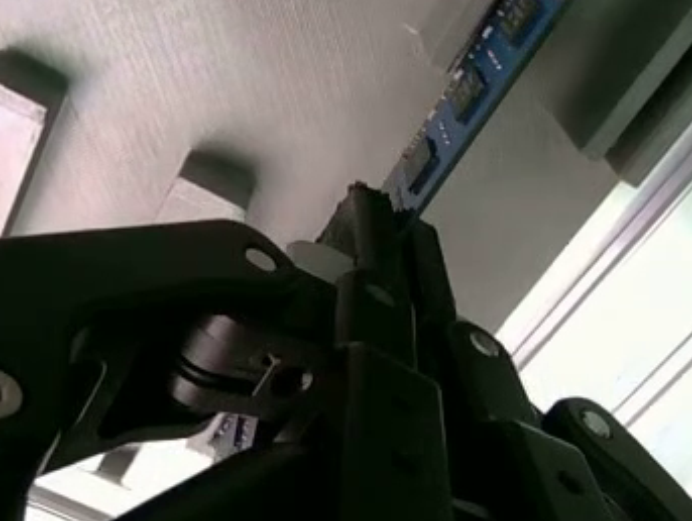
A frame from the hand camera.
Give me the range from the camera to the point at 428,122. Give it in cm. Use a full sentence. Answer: From where the picture was taken, the point at 428,122 is about 16.3 centimetres away.
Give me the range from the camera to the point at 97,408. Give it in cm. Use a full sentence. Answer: From where the picture was taken, the point at 97,408 is about 10.0 centimetres away.
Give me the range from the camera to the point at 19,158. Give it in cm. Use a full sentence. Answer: From where the picture was taken, the point at 19,158 is about 17.4 centimetres away.
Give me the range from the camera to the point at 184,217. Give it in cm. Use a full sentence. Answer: From where the picture was taken, the point at 184,217 is about 18.1 centimetres away.
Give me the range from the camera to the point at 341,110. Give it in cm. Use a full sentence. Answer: From where the picture was taken, the point at 341,110 is about 17.9 centimetres away.
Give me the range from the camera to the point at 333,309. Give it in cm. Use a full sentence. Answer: From where the picture was taken, the point at 333,309 is about 12.2 centimetres away.
